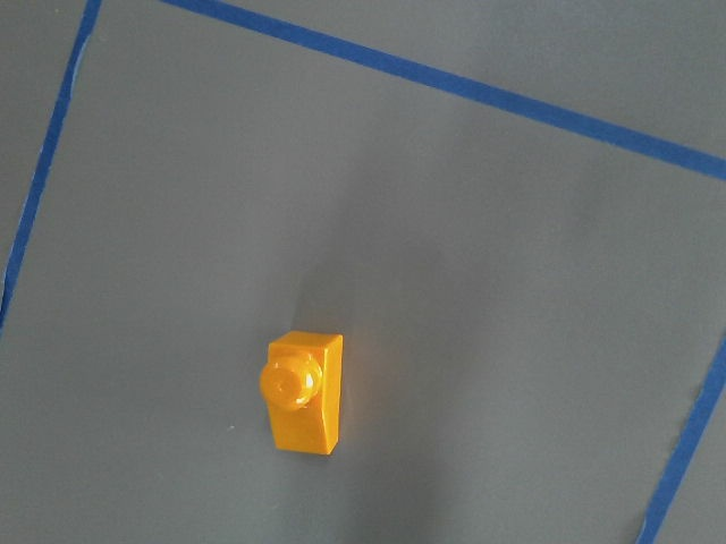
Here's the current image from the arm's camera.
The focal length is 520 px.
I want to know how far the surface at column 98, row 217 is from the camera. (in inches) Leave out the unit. 12.8
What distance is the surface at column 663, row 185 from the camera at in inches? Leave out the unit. 10.7
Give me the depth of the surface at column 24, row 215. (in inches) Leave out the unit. 13.1
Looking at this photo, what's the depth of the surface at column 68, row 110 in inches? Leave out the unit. 12.7
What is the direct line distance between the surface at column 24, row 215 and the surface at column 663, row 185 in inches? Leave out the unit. 14.8
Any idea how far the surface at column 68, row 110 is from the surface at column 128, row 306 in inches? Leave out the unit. 5.0
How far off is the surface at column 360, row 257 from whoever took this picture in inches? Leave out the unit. 11.8
